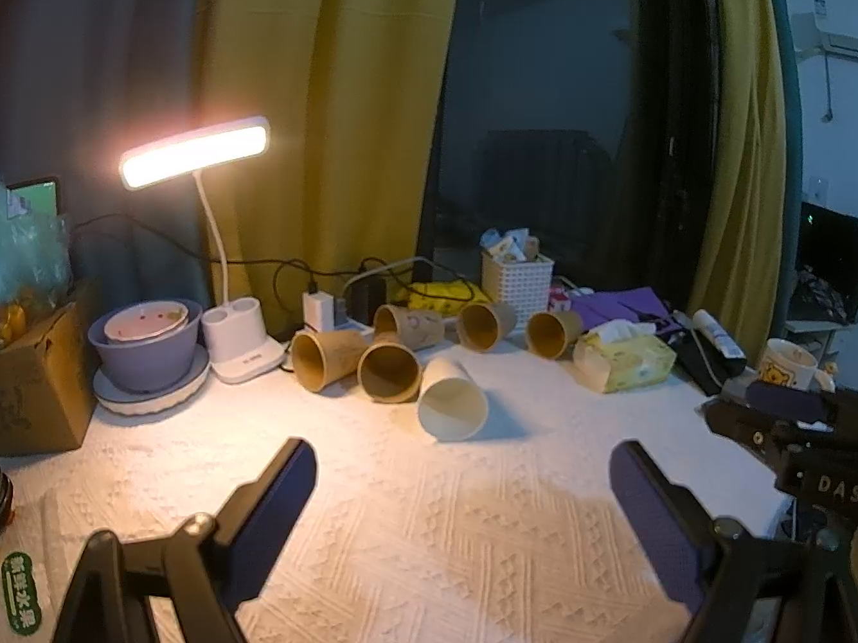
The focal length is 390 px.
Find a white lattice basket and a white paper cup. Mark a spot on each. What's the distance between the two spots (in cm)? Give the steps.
White lattice basket: pixel (518, 284), depth ~ 63.5 cm
White paper cup: pixel (454, 406), depth ~ 39.1 cm
Offset in the image plane ~ 18.8 cm
Depth offset = 63.5 - 39.1 = 24.4 cm
Distance = sqrt(offset in the image plane**2 + depth offset**2) = sqrt(18.8**2 + 24.4**2) = 30.8 cm
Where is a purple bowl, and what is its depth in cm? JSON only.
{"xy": [150, 365], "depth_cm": 34.6}
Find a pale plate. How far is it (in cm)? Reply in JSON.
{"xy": [125, 403], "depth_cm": 32.9}
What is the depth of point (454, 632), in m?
0.205
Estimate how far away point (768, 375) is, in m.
0.448
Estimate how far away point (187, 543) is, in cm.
6.2
